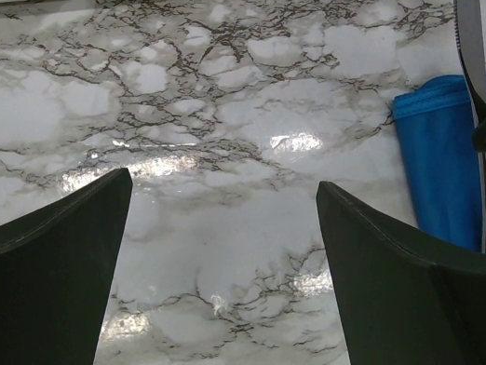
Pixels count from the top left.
<question>Give the along-axis distance from the fingertip plane to the silver serrated knife.</question>
<answer>about 11.5 centimetres</answer>
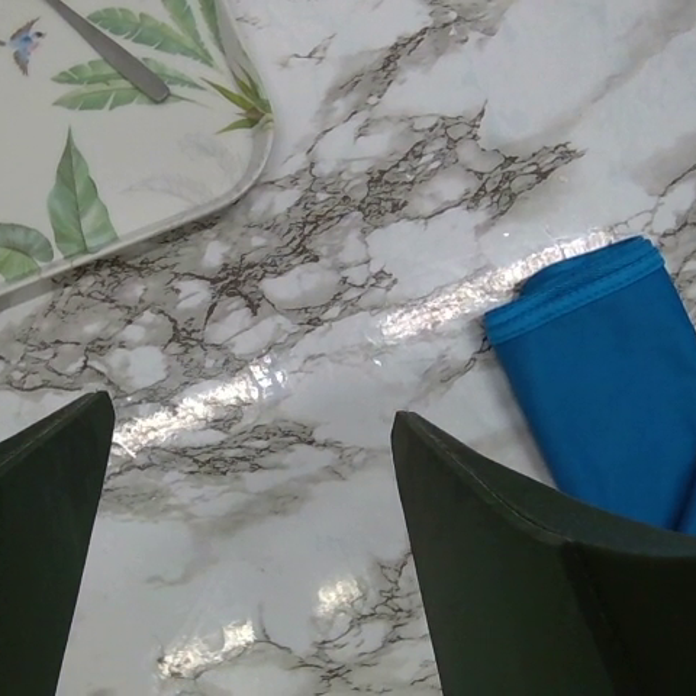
<question>Give the along-axis distance from the fingertip plane to the silver serrated knife at pixel (109, 50).</question>
<answer>about 23.9 centimetres</answer>
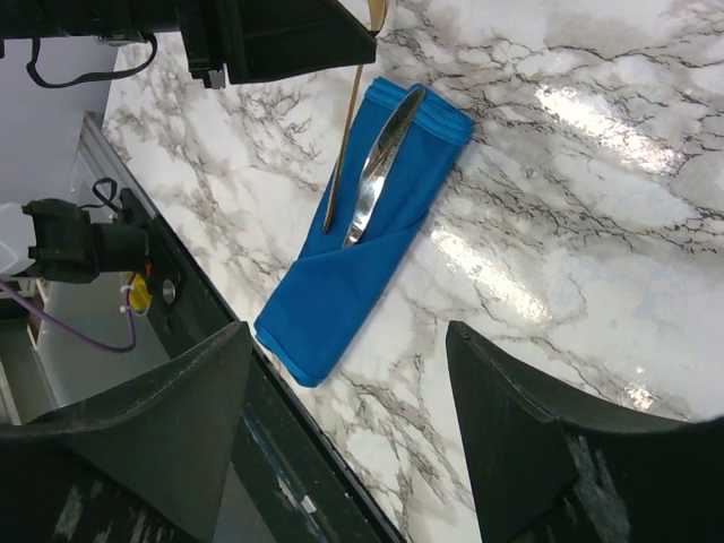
<question>Give the along-axis distance from the fingertip plane to the napkin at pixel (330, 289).</question>
<answer>about 13.6 centimetres</answer>
